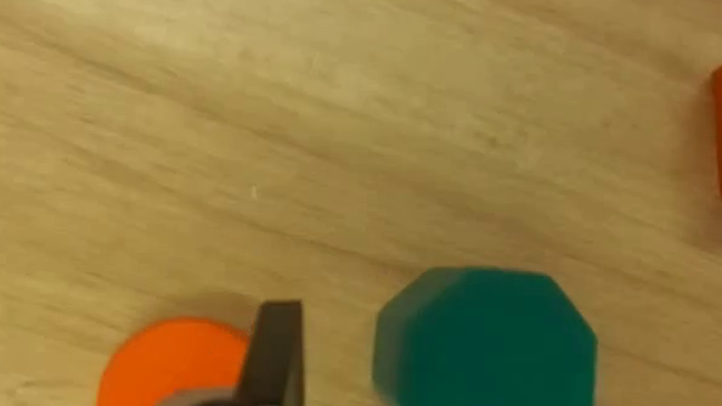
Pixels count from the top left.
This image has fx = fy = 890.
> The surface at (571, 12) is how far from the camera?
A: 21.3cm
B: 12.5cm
A
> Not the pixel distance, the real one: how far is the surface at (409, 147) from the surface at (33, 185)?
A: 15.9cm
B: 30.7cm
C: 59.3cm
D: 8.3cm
D
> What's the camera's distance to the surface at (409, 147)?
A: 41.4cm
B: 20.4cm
B
